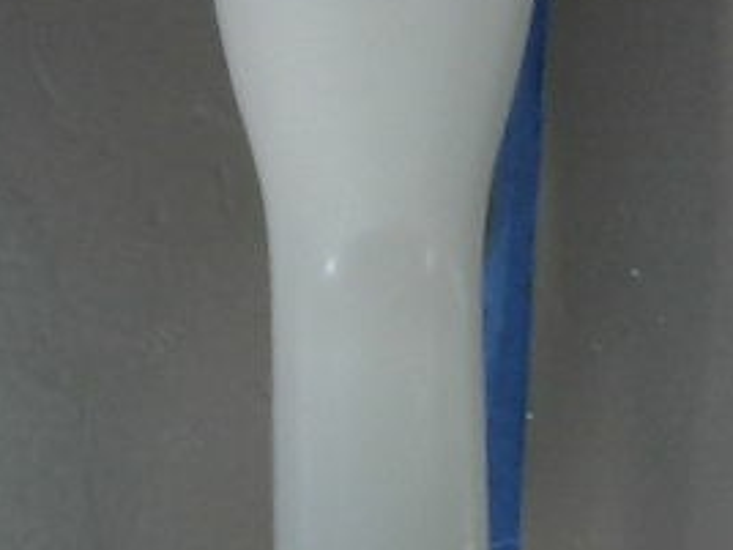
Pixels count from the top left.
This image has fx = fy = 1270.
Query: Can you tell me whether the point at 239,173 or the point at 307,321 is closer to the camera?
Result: point at 307,321
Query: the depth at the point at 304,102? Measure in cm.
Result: 14.2
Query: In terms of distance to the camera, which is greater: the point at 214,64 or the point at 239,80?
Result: point at 214,64
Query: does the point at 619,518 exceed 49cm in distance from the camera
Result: nope
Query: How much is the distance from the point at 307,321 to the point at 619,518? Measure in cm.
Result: 9.7
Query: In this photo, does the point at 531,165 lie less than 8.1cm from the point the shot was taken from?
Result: nope
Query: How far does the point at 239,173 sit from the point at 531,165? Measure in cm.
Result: 4.6
